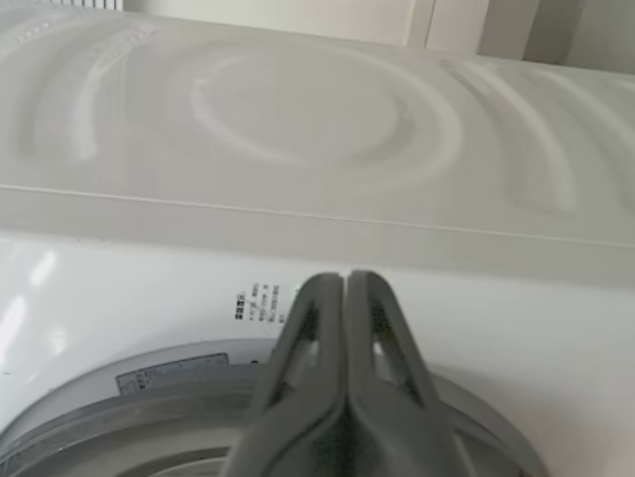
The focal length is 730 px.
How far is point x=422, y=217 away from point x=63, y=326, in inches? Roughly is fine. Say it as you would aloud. Ten inches
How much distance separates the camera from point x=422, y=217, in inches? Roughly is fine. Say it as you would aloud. Twenty inches
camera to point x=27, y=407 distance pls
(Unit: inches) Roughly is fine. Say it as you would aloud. Twenty-one inches
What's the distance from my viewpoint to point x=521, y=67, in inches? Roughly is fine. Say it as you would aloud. Thirty-two inches
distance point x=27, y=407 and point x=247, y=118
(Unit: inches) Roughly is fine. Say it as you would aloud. Eleven inches
